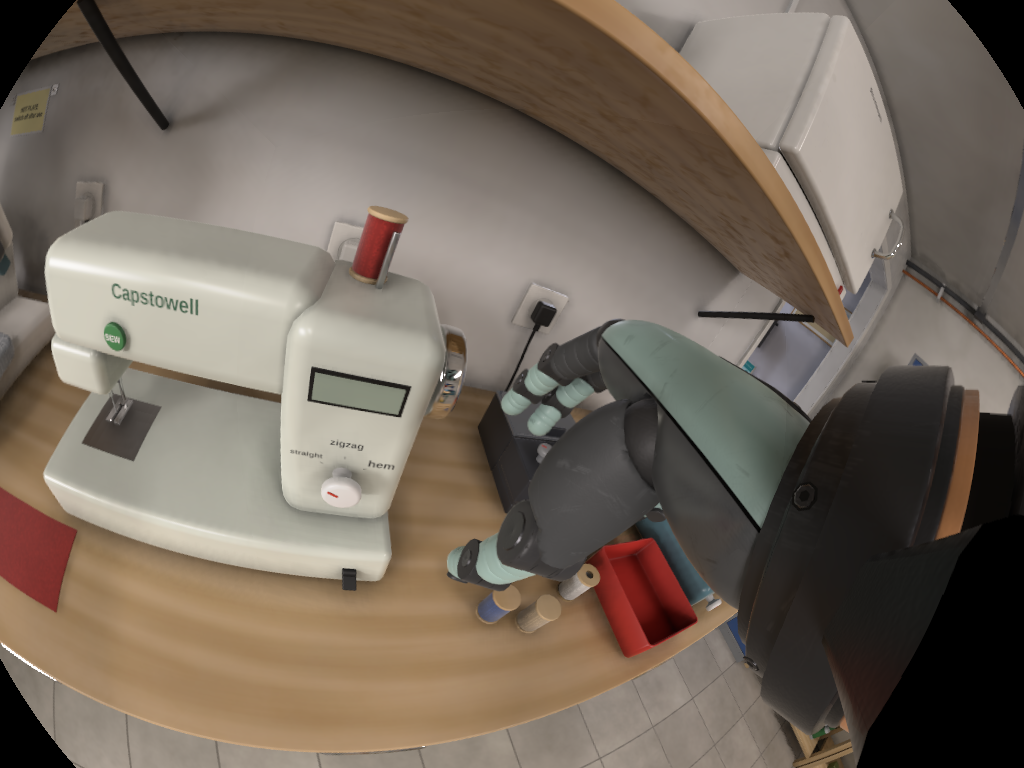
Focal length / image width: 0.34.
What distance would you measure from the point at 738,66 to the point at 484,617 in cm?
77.1

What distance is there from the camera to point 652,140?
10.78 inches

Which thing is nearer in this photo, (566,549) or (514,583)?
(566,549)

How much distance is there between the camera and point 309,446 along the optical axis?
0.225m

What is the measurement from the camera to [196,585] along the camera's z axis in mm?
197

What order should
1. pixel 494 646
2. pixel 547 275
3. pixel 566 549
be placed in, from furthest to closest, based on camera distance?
pixel 547 275
pixel 494 646
pixel 566 549

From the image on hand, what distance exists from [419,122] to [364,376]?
1.317 ft

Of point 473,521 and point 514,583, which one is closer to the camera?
point 514,583

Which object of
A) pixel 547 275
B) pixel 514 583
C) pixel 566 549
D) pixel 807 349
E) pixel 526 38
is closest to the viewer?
pixel 566 549

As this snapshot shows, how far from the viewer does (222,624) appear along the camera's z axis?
0.613 ft

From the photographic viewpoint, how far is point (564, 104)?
295 mm

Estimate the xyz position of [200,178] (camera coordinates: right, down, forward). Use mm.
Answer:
(-460, -303, 305)

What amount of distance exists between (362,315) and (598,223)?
492 millimetres

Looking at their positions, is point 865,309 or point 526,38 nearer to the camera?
point 526,38

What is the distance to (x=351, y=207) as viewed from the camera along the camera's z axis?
0.429 metres

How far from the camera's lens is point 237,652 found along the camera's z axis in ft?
0.576

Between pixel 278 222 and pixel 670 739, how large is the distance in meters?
2.086

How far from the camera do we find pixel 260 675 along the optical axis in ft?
0.563

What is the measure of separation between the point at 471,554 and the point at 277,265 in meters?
0.204

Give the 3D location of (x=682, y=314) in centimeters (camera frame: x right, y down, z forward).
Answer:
(40.2, -16.4, 74.8)

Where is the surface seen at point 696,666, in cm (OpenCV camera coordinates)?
(94.2, 144.3, 119.8)

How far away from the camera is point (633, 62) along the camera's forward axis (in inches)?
5.70

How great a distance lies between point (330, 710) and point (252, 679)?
0.074 meters
